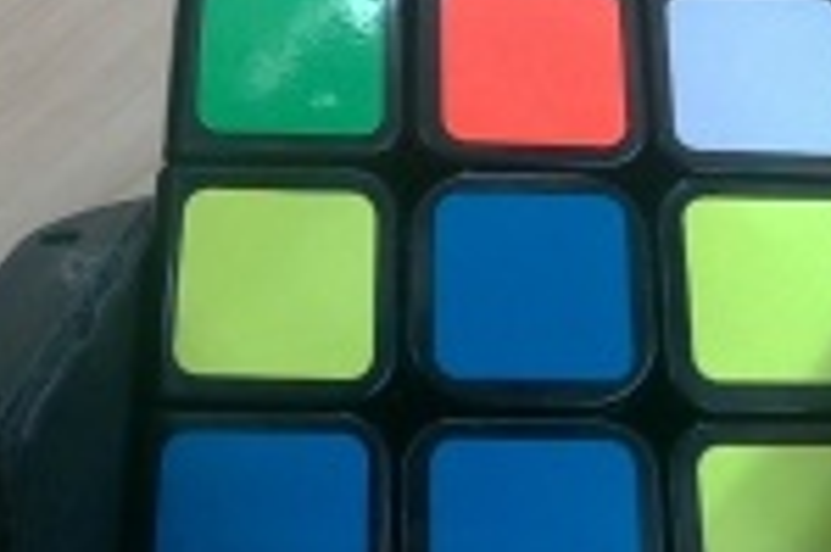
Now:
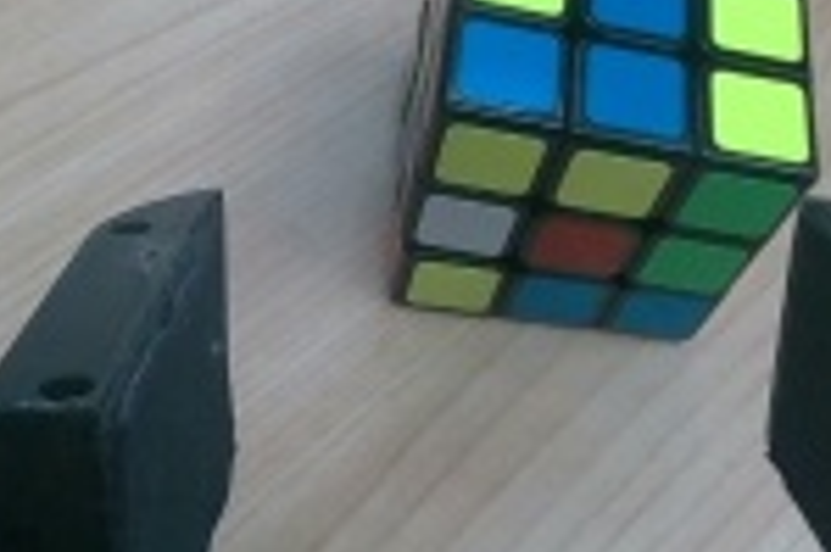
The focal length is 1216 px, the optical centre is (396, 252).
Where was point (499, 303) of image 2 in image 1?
hidden
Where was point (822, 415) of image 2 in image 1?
on the gripper
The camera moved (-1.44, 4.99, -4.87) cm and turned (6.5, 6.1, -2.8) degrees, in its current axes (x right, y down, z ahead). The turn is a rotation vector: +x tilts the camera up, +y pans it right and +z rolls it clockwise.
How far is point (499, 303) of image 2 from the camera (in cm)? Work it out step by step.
Same point in image 1: hidden, so can't triangulate
Depth ≈ 21.2 cm
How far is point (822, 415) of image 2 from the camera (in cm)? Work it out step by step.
Same point in image 1: it moves with the camera, so can't triangulate
Depth ≈ 9.8 cm
